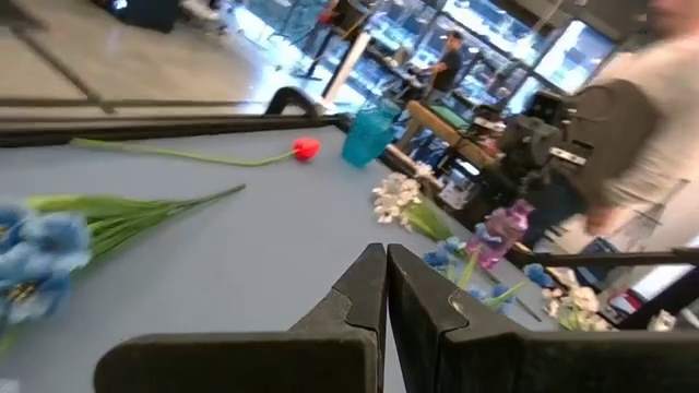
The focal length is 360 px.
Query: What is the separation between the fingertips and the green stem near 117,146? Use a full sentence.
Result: From the end effector fingertips to the green stem near 117,146 it is 13.6 inches.
